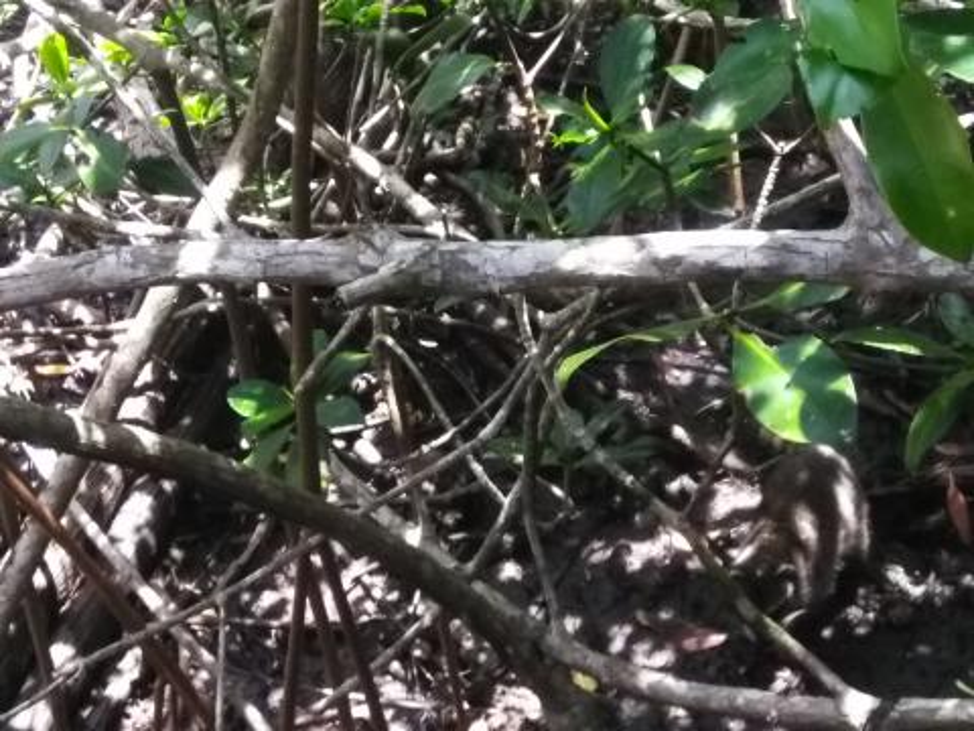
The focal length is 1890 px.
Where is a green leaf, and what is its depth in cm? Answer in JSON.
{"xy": [630, 338], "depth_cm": 155.1}
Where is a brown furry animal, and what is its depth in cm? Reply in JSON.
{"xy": [808, 522], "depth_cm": 212.7}
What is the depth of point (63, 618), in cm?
224.0
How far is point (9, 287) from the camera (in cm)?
156.9
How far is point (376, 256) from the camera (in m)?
1.46
